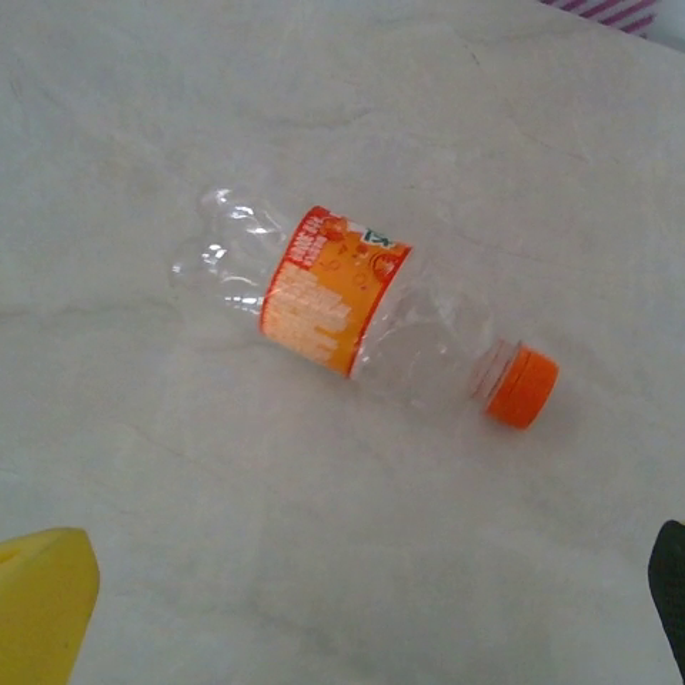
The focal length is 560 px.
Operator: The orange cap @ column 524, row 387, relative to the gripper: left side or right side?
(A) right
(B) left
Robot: (A) right
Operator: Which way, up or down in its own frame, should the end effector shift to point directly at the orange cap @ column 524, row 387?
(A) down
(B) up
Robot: (A) down
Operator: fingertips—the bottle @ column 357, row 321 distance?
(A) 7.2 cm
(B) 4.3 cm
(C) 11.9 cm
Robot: (C) 11.9 cm
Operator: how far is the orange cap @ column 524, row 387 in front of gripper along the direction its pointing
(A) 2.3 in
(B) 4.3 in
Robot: (B) 4.3 in
